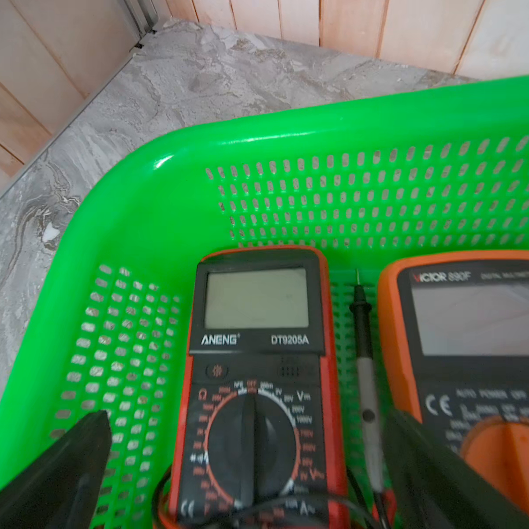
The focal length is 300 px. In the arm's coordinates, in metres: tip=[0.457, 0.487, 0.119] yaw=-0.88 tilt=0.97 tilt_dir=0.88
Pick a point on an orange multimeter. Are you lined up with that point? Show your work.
Orange multimeter: at (493, 362)
Going straight down, the gripper lands at: (281, 429)
Error right in the picture ≈ 0.094 m
Error up in the picture ≈ 0.025 m
Picture right, in the arm's axes = (cos(yaw), sin(yaw)) = (cos(-0.88), sin(-0.88)) = (0.637, -0.771)
Picture up, in the arm's axes = (-sin(yaw), cos(yaw)) = (0.771, 0.637)
Move = error right × picture right + error up × picture up = 0.094 × (0.637, -0.771) + 0.025 × (0.771, 0.637) = (0.079, -0.057) m
New position = tip + move = (0.457, 0.487) + (0.079, -0.057) = (0.536, 0.430) m
Length of the move = √(0.079² + (-0.057)²) = 0.097 m
Lined up (within 0.02 m)? 0.097 ≥ 0.02, so no
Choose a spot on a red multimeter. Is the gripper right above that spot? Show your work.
Red multimeter: at (258, 448)
Going straight down, the gripper lands at: (281, 429)
Error right in the picture ≈ -0.012 m
Error up in the picture ≈ -0.008 m
Picture right, in the arm's axes = (cos(yaw), sin(yaw)) = (cos(-0.88), sin(-0.88)) = (0.637, -0.771)
Picture up, in the arm's axes = (-sin(yaw), cos(yaw)) = (0.771, 0.637)
Move = error right × picture right + error up × picture up = -0.012 × (0.637, -0.771) + (-0.008) × (0.771, 0.637) = (-0.014, 0.004) m
New position = tip + move = (0.457, 0.487) + (-0.014, 0.004) = (0.443, 0.491) m
Length of the move = √((-0.014)² + 0.004²) = 0.015 m
Lined up (within 0.02 m)? 0.015 < 0.02, so yes
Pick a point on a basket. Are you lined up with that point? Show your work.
Basket: at (502, 164)
Going straight down, the gripper lands at: (281, 429)
Error right in the picture ≈ 0.110 m
Error up in the picture ≈ 0.101 m
Picture right, in the arm's axes = (cos(yaw), sin(yaw)) = (cos(-0.88), sin(-0.88)) = (0.637, -0.771)
Picture up, in the arm's axes = (-sin(yaw), cos(yaw)) = (0.771, 0.637)
Move = error right × picture right + error up × picture up = 0.110 × (0.637, -0.771) + 0.101 × (0.771, 0.637) = (0.148, -0.020) m
New position = tip + move = (0.457, 0.487) + (0.148, -0.020) = (0.605, 0.467) m
Length of the move = √(0.148² + (-0.020)²) = 0.149 m
Lined up (within 0.02 m)? 0.149 ≥ 0.02, so no
